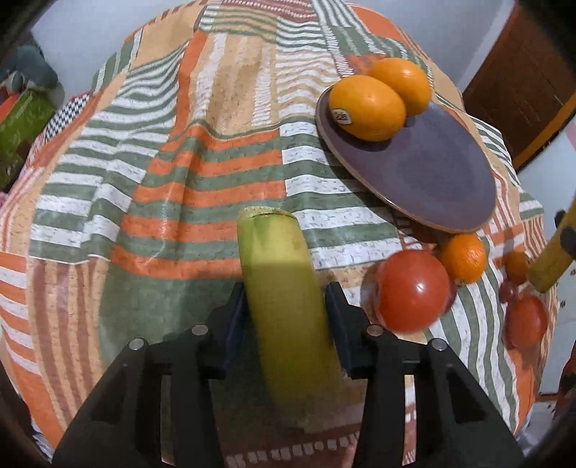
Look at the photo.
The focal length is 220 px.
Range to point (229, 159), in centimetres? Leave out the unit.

15

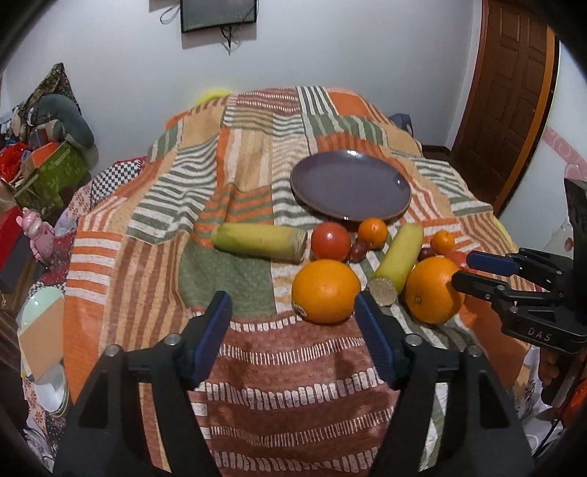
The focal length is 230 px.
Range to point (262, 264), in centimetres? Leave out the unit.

26

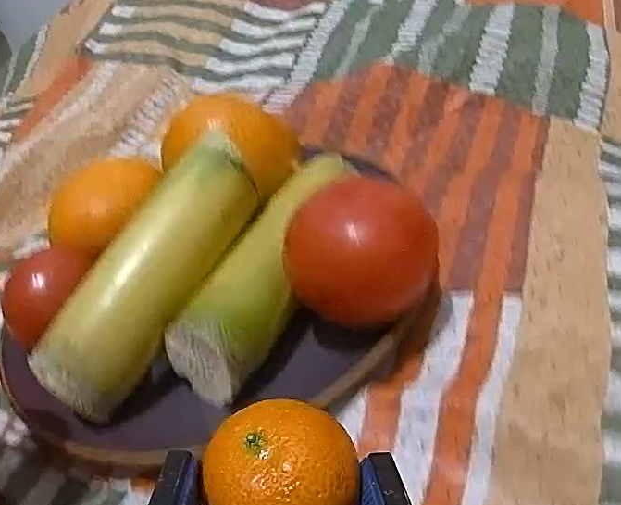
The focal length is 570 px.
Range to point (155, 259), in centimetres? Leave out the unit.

19

